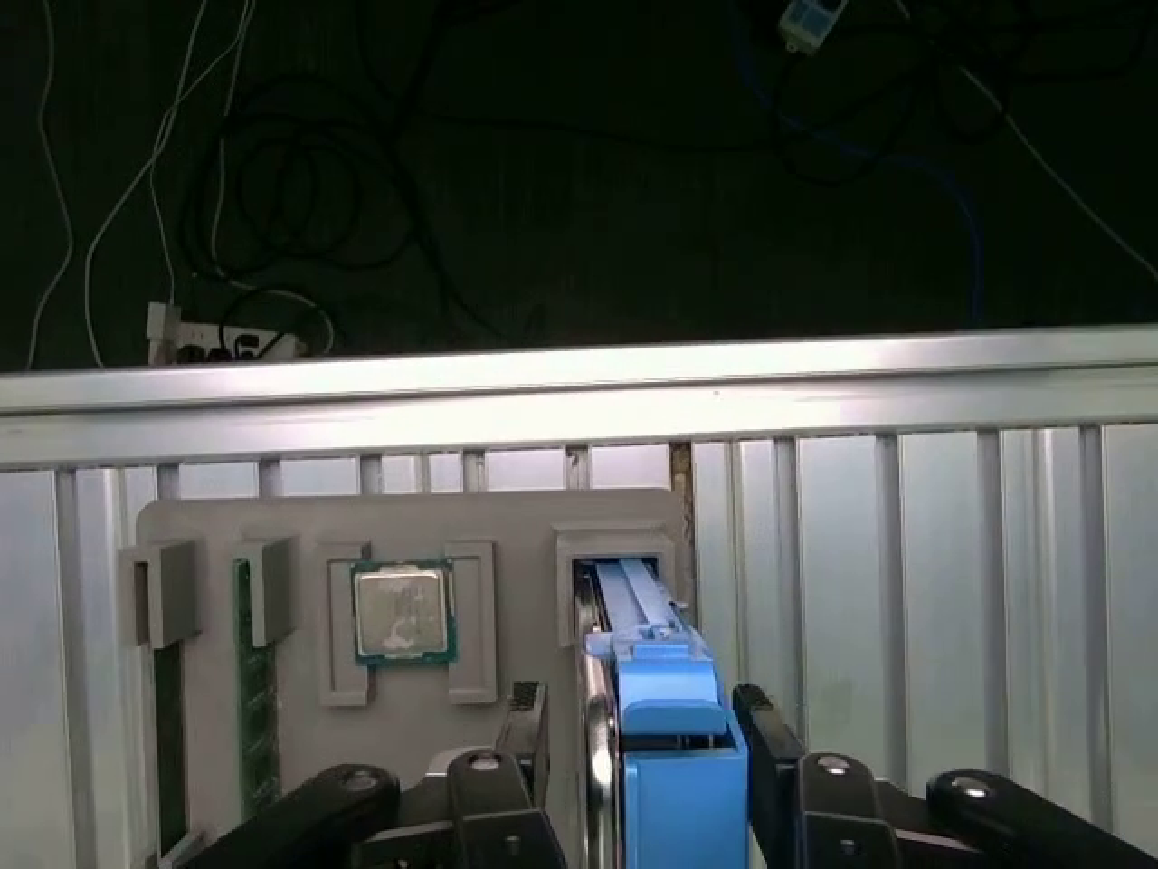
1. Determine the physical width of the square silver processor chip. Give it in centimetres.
3
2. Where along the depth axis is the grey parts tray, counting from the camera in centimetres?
27
